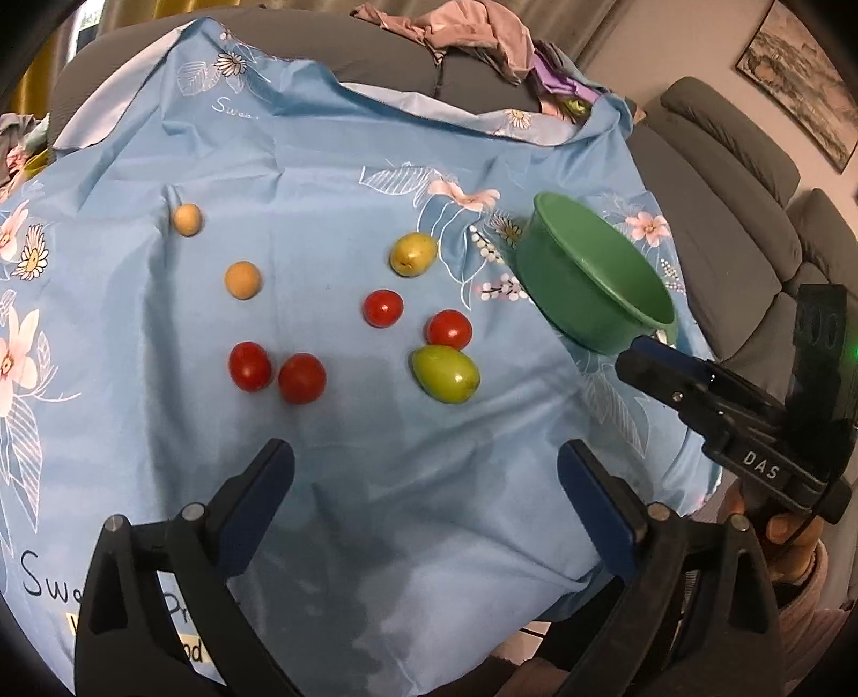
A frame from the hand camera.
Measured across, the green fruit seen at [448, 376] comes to 44 mm.
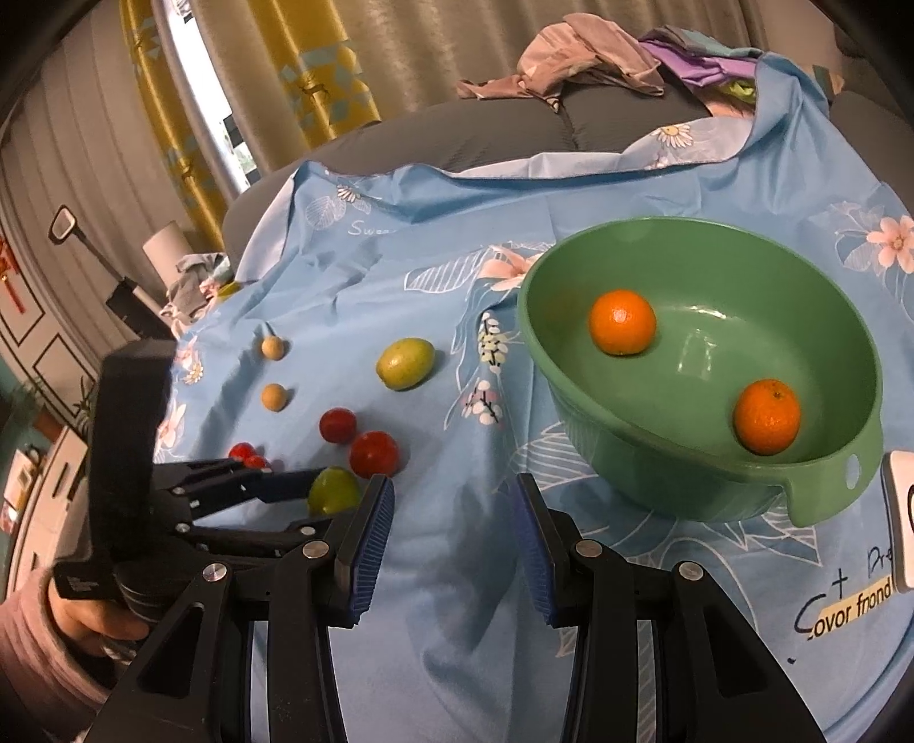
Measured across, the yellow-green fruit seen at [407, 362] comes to 44 mm.
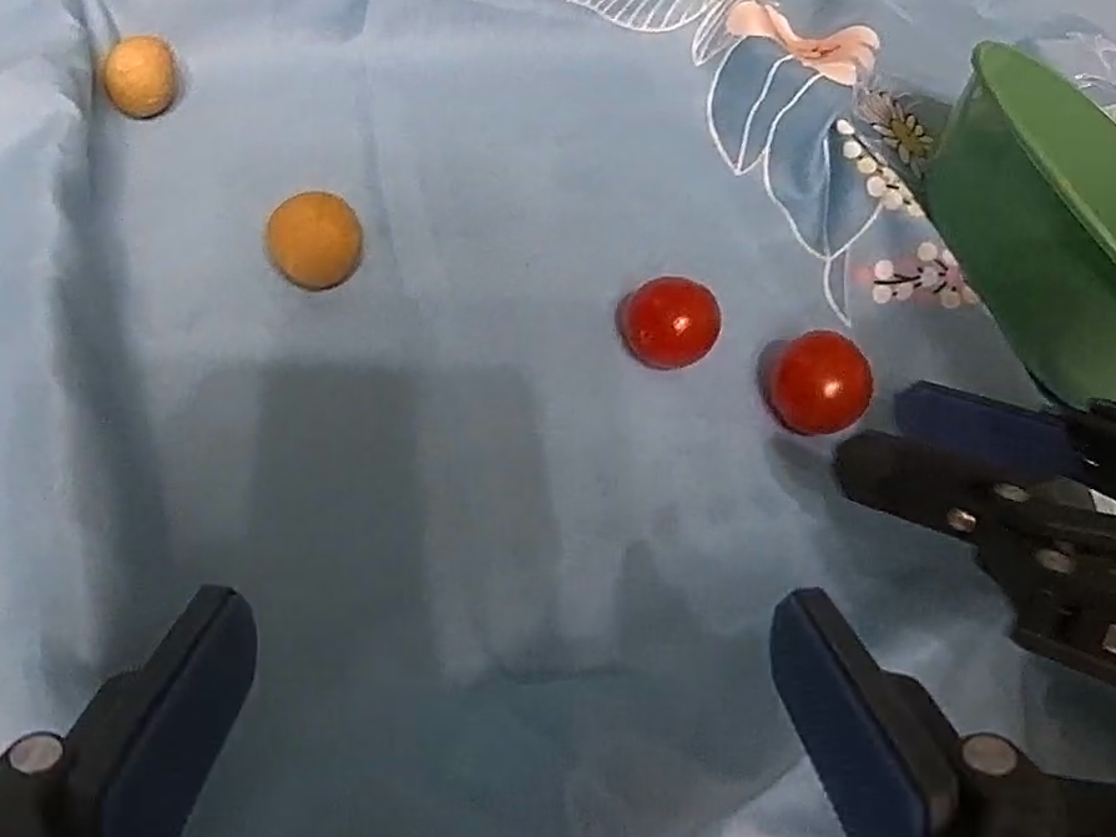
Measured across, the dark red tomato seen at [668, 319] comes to 29 mm.
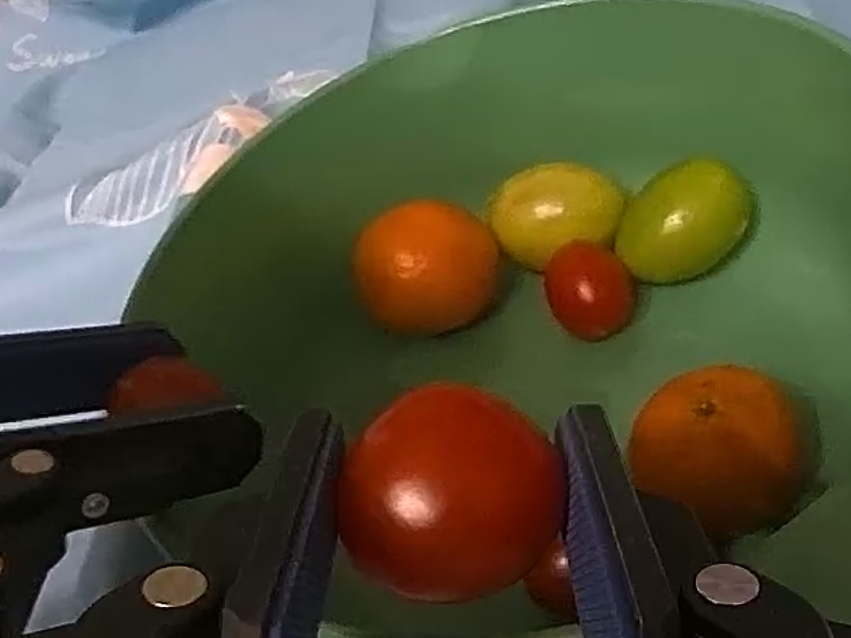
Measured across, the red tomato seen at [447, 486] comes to 29 mm.
